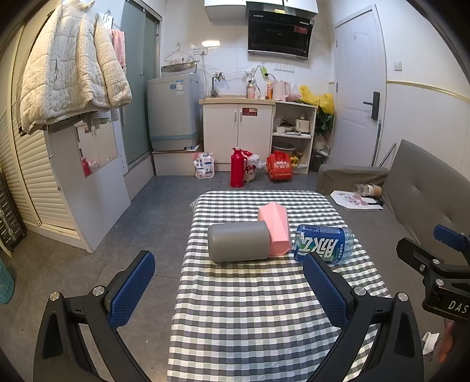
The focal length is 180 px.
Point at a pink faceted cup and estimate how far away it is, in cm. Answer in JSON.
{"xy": [276, 228], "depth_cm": 32.9}
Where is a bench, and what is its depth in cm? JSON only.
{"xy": [250, 308], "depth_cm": 24.2}
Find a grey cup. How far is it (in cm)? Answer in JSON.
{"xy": [238, 245], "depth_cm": 29.6}
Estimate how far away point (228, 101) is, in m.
1.602
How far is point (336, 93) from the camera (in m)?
1.596
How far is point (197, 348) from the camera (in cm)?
18.5
